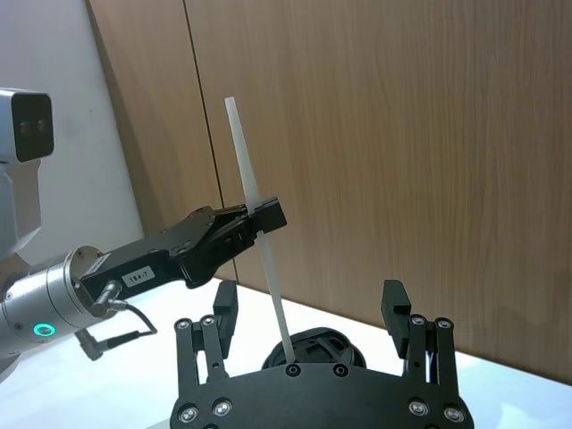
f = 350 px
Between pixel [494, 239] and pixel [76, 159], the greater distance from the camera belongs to pixel [76, 159].
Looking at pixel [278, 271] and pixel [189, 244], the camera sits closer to pixel [189, 244].
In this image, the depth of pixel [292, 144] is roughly 50 centimetres.
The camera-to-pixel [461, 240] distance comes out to 38 centimetres.
